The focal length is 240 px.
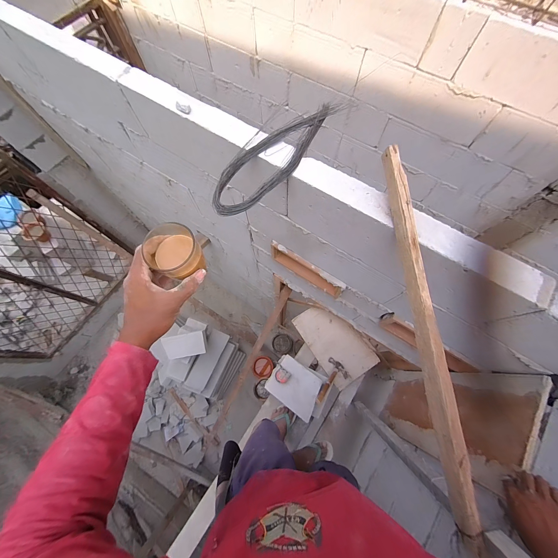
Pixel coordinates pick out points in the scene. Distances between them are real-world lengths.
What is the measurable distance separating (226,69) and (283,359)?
1808 millimetres

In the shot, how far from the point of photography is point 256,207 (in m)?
0.83

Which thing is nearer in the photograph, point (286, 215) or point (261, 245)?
point (286, 215)

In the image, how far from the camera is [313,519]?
0.806 feet

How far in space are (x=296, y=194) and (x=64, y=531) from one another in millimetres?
671

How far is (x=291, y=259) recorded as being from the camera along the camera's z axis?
1.00 m

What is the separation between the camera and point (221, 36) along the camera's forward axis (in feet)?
4.54

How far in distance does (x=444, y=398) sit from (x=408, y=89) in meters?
1.26

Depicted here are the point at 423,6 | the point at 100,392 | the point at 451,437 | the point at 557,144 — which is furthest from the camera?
the point at 557,144

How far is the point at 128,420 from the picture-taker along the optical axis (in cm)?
31.8

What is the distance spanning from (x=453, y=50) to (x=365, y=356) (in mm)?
1381

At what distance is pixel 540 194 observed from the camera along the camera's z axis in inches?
44.35

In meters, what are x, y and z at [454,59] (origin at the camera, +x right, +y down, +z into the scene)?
(0.667, -0.837, 0.919)

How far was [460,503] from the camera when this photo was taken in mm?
445

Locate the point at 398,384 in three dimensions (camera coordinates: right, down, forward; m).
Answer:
(0.590, 0.520, 1.190)

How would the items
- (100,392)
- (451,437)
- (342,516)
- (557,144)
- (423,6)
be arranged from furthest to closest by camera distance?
(557,144), (423,6), (451,437), (100,392), (342,516)

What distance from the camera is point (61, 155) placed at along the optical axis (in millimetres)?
1936

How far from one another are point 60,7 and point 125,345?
2451 mm

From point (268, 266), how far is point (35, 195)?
6.703 ft

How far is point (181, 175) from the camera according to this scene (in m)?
1.01

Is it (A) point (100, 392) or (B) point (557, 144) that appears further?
(B) point (557, 144)

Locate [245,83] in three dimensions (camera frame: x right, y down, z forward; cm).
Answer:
(-21.4, -124.0, 153.3)

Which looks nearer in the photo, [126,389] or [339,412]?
[126,389]
